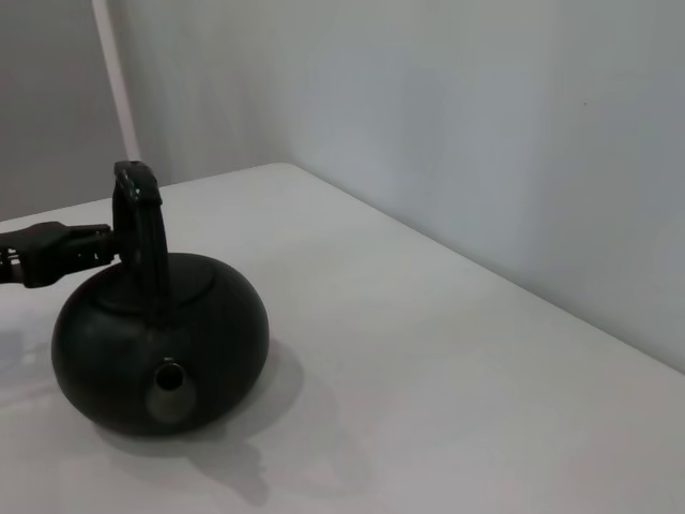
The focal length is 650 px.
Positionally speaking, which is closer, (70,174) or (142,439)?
(142,439)

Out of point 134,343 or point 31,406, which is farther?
point 31,406

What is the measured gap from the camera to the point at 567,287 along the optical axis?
48.1cm

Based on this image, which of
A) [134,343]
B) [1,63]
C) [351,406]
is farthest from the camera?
[1,63]

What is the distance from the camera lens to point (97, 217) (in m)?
0.688

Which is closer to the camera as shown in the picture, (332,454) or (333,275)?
(332,454)

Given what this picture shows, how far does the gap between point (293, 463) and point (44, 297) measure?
0.983 ft

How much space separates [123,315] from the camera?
355 millimetres

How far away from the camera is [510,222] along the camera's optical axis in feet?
1.674

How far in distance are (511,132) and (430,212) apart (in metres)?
0.133

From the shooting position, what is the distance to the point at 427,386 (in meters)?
0.412

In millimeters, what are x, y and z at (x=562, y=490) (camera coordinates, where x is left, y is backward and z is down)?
(-108, -333, 118)

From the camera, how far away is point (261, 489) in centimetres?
34.4

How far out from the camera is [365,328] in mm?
475

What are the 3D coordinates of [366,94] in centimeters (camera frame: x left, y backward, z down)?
(-1.6, -61.7, -15.6)

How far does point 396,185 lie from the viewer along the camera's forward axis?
62.5 cm

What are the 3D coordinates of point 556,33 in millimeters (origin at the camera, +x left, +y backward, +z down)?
(-132, -420, -145)

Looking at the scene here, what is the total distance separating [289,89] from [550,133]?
1.220 ft

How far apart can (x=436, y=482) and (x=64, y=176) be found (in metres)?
1.056

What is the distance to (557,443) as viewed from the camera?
363 mm

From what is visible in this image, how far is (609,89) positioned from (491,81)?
0.324 ft

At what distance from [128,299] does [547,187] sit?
0.964 ft

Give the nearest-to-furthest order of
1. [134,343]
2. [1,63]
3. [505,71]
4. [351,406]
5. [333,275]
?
[134,343], [351,406], [505,71], [333,275], [1,63]
